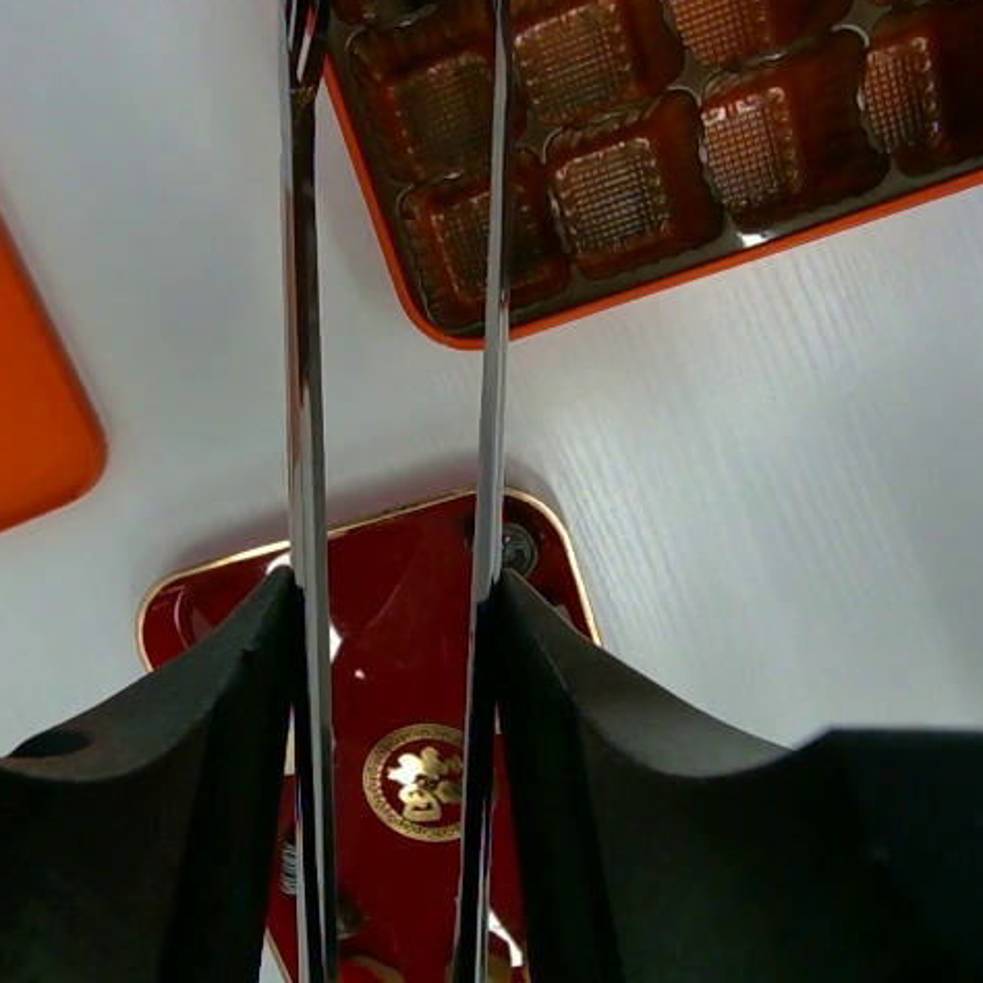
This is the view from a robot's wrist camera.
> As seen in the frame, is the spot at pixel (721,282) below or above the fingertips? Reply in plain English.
The spot at pixel (721,282) appears above the fingertips in the frame.
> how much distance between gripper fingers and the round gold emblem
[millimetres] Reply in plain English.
Straight-line range from the fingertips to the round gold emblem: 205 mm.
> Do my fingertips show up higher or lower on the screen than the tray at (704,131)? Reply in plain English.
The fingertips are lower in the photo.
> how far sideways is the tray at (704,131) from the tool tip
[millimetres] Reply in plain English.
The TCP must translate sideways to align with the tray at (704,131), by 96 mm right.
